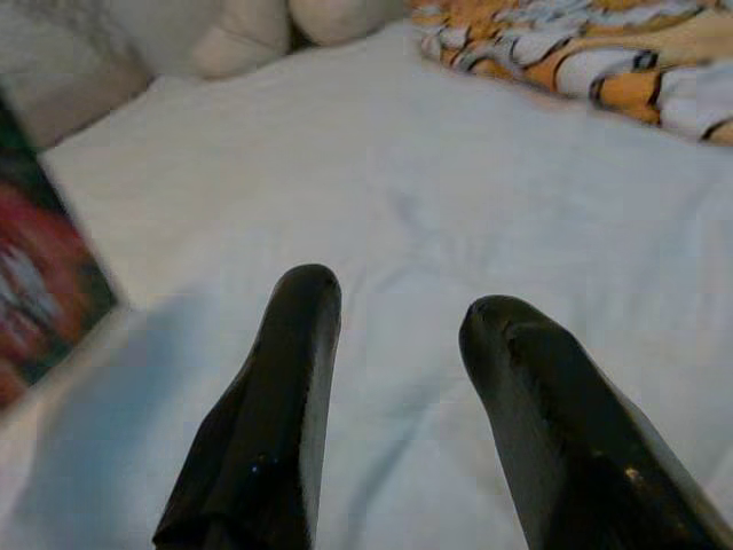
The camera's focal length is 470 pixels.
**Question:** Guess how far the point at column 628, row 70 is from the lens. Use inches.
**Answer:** Somewhere near 17.2 in.

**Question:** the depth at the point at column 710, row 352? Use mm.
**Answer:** The depth is 224 mm.

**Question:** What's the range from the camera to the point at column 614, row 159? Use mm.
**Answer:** Estimated at 374 mm.

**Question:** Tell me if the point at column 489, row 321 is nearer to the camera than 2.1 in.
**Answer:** nope

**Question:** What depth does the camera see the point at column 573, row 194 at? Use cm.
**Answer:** Roughly 35.1 cm from the viewpoint.

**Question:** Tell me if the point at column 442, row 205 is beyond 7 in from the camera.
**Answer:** yep

